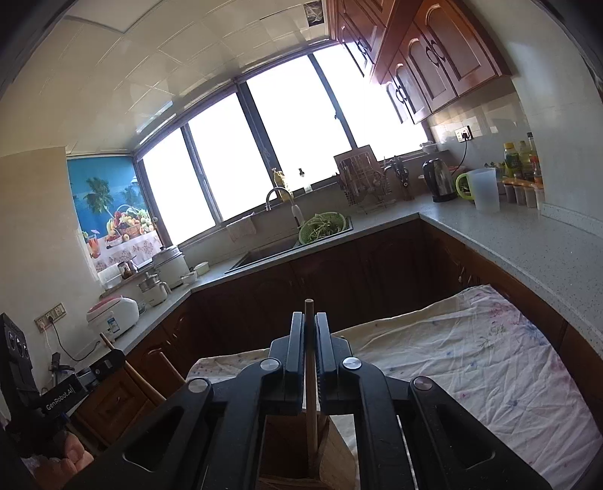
What's the length of the vector from point (465, 118) to the wooden holder @ (335, 452)? (in centimetres)
Approximately 156 cm.
Point (408, 70) is how far from the camera? (in centimetres)
Approximately 83 cm.
Depth to the wooden holder @ (335, 452), please. (in centimetres)
Approximately 16 cm.
